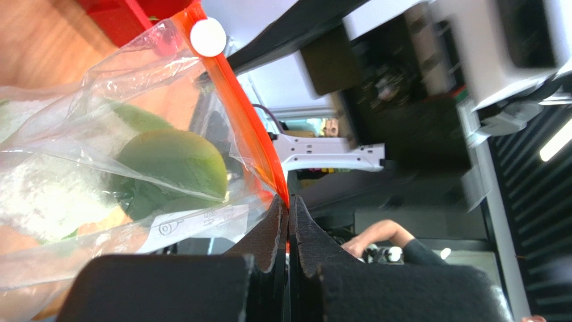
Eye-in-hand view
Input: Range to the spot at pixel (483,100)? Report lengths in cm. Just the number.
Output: 14.2
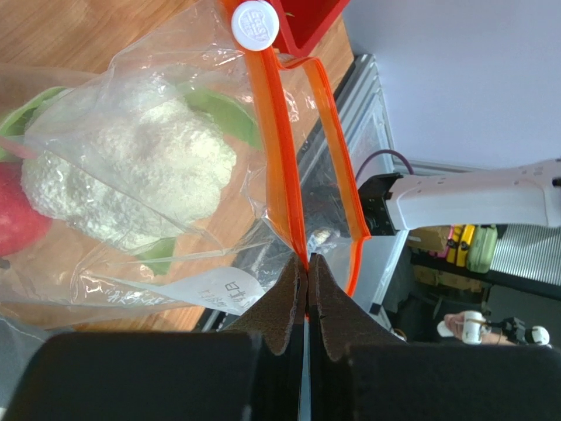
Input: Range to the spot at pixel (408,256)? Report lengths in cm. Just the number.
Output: 419.1
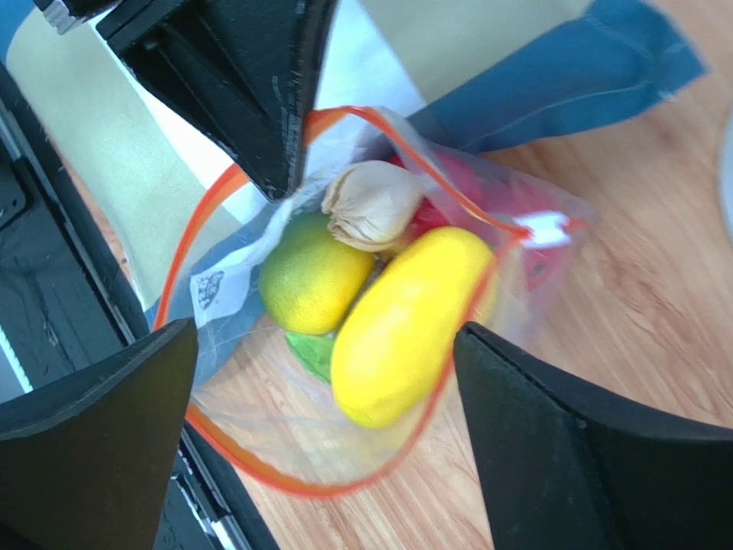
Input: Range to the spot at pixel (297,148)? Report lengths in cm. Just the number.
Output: 18.0
